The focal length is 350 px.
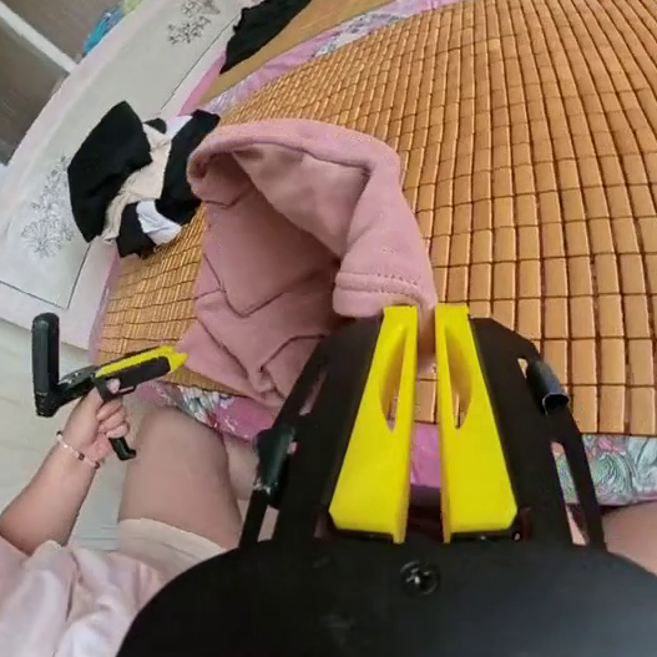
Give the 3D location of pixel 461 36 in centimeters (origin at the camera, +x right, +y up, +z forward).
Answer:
(19.0, 48.6, 42.5)

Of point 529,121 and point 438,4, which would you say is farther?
point 438,4

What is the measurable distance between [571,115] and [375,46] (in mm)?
485

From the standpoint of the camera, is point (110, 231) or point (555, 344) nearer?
point (555, 344)

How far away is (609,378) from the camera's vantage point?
20.2cm

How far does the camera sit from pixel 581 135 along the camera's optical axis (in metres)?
0.26

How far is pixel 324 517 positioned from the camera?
63 mm

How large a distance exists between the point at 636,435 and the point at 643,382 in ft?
0.14

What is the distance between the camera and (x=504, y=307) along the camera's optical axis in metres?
0.27

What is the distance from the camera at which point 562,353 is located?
0.756ft

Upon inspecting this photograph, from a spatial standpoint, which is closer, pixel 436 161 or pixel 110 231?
pixel 436 161

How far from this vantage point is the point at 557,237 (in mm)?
255

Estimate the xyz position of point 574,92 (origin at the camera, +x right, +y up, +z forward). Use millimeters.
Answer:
(267, 276, 275)

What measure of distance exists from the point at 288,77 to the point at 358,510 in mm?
958

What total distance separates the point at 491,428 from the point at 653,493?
0.813 feet

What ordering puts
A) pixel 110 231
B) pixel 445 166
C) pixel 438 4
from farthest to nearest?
pixel 110 231, pixel 438 4, pixel 445 166

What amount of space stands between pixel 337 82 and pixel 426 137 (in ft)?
1.08

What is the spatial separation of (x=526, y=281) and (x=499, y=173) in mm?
131

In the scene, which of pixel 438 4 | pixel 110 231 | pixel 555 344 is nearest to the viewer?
pixel 555 344

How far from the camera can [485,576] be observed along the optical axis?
4.3 cm

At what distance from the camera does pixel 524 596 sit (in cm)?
3.8

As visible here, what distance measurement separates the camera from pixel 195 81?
1.22 m

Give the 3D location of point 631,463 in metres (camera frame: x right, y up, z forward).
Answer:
(0.213, -0.107, 0.180)
